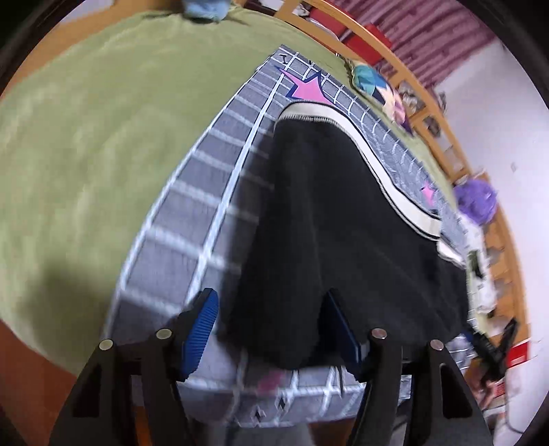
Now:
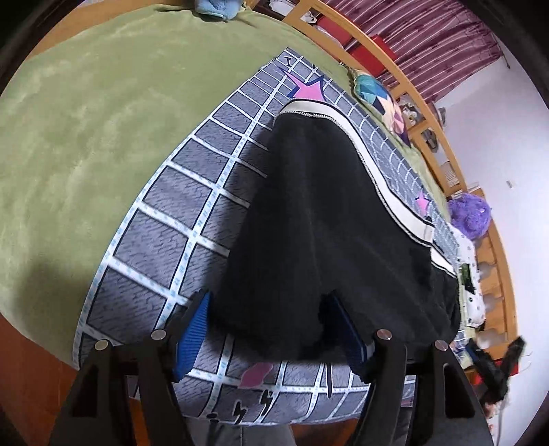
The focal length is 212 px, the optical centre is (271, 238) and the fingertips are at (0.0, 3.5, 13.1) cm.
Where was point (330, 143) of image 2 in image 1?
[333, 145]
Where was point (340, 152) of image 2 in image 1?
[343, 153]
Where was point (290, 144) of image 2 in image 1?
[292, 149]
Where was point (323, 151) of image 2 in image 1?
[325, 156]
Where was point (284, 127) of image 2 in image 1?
[285, 133]
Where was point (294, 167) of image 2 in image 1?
[296, 172]
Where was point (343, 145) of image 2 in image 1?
[345, 145]
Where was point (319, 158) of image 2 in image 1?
[322, 164]
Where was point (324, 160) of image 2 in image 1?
[327, 166]
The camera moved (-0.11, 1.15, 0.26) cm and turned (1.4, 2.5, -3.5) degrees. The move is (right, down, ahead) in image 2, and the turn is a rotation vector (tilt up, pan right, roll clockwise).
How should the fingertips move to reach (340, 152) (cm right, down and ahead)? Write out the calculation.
Match in image 1: (343, 153)
Lens distortion: too large to triangulate
Estimated depth ~ 18.0 cm
Right of the camera ~ 6.6 cm
Down from the camera ~ -8.1 cm
Offset = (right, down, depth) - fingertips = (6.6, -8.1, 18.0) - (0.0, 3.5, 13.1) = (6.6, -11.6, 4.9) cm
Would the fingertips close on that exact spot? no
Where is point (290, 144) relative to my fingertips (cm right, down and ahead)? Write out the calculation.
Match in image 1: (292, 149)
Lens distortion: too large to triangulate
Estimated depth ~ 15.3 cm
Right of the camera ~ 1.5 cm
Down from the camera ~ -7.4 cm
Offset = (right, down, depth) - fingertips = (1.5, -7.4, 15.3) - (0.0, 3.5, 13.1) = (1.5, -10.9, 2.2) cm
Would the fingertips close on that exact spot? no
